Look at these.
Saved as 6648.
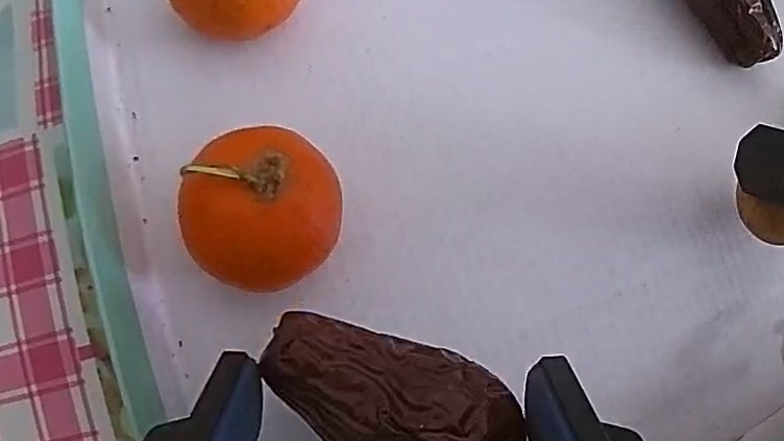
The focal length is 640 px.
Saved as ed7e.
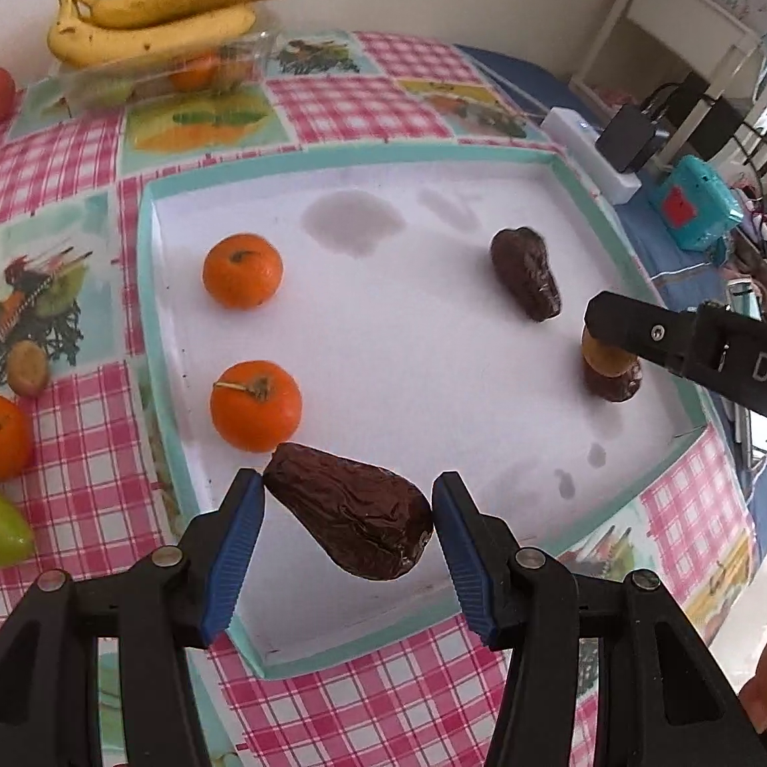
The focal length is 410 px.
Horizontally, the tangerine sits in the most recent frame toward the left.
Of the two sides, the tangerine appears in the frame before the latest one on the left.
